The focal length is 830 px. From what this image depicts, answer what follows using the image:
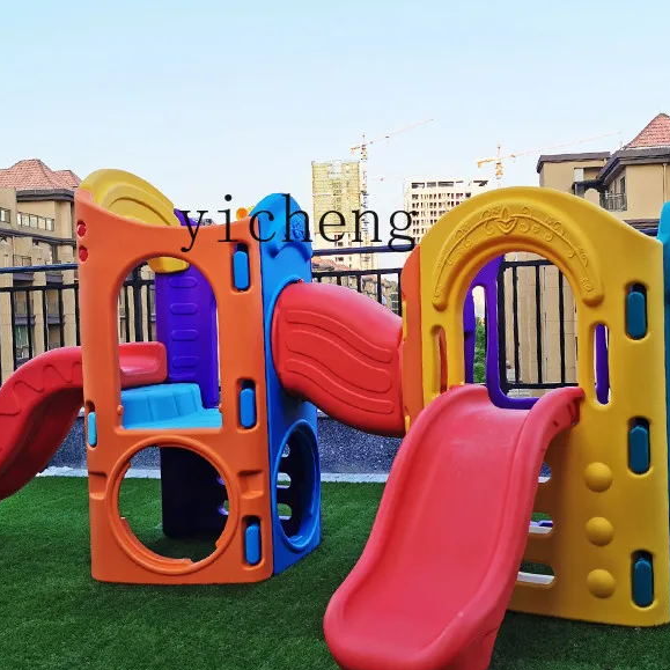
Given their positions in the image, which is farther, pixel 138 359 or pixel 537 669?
pixel 138 359

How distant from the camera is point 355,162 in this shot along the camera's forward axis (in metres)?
23.6

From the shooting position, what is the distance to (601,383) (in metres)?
3.95

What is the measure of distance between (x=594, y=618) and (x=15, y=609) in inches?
97.1

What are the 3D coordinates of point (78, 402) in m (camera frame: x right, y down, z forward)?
(-1.50, 0.39, 4.79)

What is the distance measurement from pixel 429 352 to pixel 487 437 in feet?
2.14

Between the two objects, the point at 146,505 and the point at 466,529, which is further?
the point at 146,505

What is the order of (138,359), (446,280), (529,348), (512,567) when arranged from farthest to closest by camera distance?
(529,348)
(138,359)
(446,280)
(512,567)

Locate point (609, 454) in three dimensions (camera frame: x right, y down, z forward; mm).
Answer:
(1084, 472, 3292)

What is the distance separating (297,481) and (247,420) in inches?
32.3

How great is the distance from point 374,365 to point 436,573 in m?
1.45

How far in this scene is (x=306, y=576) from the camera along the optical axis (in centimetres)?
403

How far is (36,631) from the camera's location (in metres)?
3.32

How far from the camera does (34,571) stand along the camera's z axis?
4212 millimetres

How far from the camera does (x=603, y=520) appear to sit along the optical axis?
128 inches

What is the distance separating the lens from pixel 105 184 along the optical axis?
177 inches

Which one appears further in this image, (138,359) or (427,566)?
(138,359)

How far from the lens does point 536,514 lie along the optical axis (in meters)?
5.28

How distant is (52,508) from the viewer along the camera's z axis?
5708 mm

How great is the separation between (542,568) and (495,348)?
124 cm

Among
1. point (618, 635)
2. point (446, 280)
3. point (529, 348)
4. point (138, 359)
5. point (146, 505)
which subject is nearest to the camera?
point (618, 635)

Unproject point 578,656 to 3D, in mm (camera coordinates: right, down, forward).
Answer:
(854, 1132, 2909)

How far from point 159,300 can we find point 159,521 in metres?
1.46
